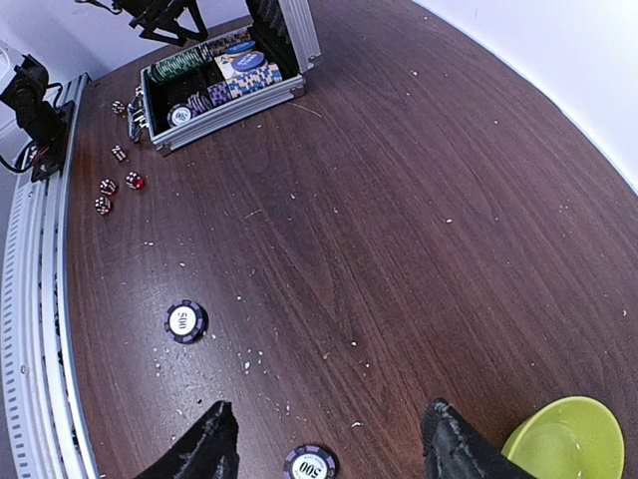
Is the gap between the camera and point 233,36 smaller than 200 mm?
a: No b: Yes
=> a
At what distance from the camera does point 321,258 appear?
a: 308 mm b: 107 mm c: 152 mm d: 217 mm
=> a
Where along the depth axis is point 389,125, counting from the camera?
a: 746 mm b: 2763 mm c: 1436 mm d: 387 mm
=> d
